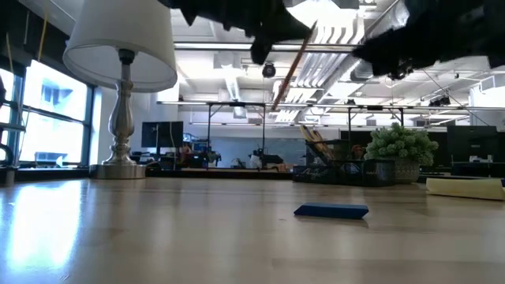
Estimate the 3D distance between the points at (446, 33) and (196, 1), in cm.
35.4
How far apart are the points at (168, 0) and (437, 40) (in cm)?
39.9
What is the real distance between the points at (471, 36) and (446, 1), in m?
0.067
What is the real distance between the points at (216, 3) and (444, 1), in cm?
31.2
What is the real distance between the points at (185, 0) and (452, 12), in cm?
37.7
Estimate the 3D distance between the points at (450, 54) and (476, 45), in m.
0.064
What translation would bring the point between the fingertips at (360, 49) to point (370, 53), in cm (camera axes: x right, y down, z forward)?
2.1, -0.1, 1.8
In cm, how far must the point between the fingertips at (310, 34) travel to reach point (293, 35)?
2.9
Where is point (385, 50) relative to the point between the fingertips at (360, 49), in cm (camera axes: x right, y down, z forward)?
2.2, 0.7, -1.8
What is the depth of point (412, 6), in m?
0.345
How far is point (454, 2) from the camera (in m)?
0.310
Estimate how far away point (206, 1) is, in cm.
41.7
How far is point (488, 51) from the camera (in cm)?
33.9
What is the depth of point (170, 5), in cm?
45.0
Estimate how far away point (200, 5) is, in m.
0.424
